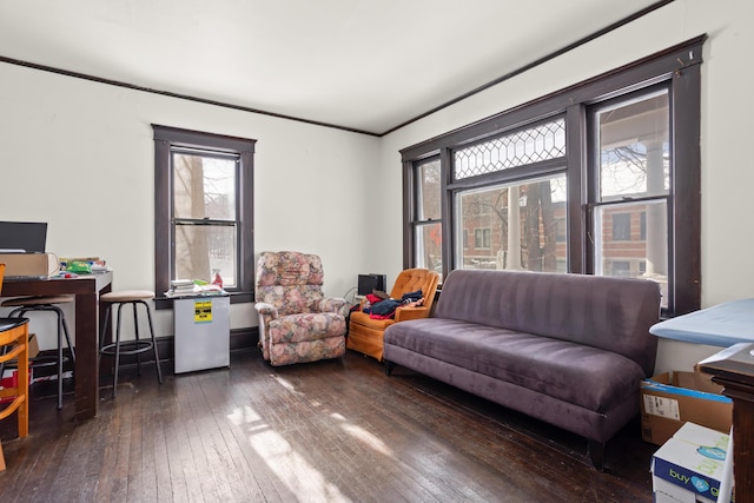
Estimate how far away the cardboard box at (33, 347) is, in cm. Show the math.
Edges: (33, 333), (33, 358)
Actual span ≈ 21.0 cm
Span in the image = 358 - 333 = 25 px
Focal length ≈ 380 px
Depth = focal length * actual span / span in the image = 380 * 21.0 / 25 = 319.2 cm
